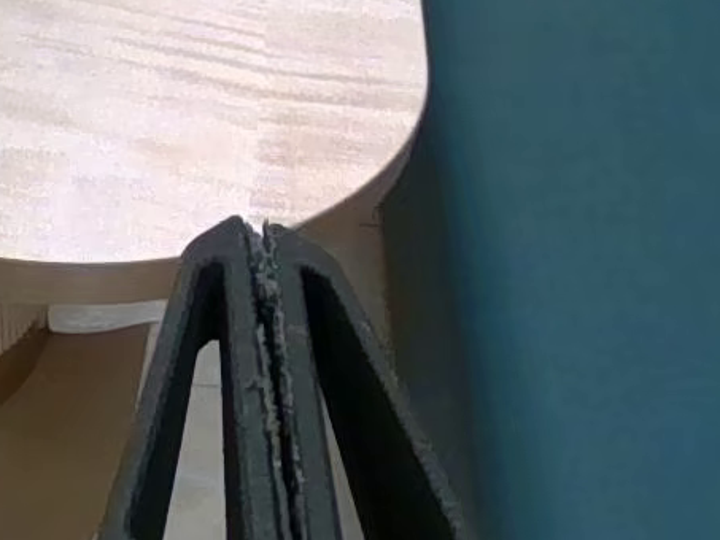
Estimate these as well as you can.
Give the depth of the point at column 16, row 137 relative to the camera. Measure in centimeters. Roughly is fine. 35 cm
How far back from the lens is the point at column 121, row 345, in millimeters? 1198 mm
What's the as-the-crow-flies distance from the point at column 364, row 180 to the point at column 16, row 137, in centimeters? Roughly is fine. 13 cm
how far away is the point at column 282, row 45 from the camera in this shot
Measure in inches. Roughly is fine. 17 in
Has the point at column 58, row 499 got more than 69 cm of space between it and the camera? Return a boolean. true
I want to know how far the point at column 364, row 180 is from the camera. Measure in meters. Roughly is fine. 0.38 m
